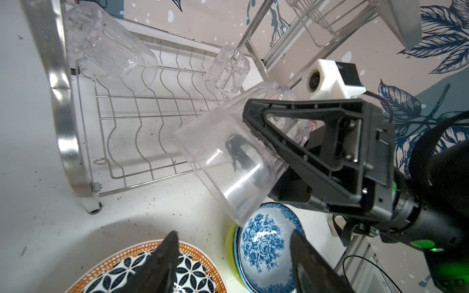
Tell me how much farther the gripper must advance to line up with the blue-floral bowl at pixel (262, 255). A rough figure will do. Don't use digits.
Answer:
eleven centimetres
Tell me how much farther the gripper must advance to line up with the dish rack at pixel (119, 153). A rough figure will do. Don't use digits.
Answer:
eighteen centimetres
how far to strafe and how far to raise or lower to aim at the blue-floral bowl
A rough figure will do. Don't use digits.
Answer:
five centimetres to the right, twenty centimetres down
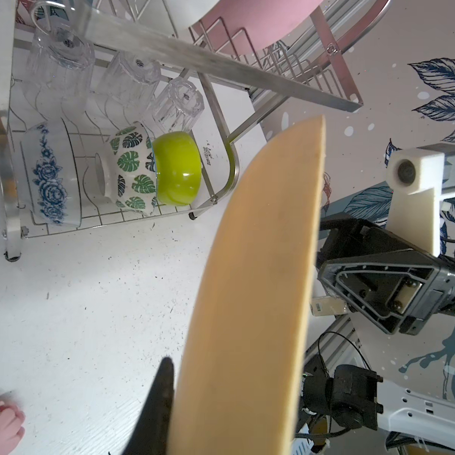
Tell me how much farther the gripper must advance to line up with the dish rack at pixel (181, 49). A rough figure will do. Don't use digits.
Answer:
seven centimetres
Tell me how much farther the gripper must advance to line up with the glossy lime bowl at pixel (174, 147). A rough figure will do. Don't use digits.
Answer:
thirty-one centimetres
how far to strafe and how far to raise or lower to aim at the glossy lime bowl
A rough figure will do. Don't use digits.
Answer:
two centimetres to the left, one centimetre up
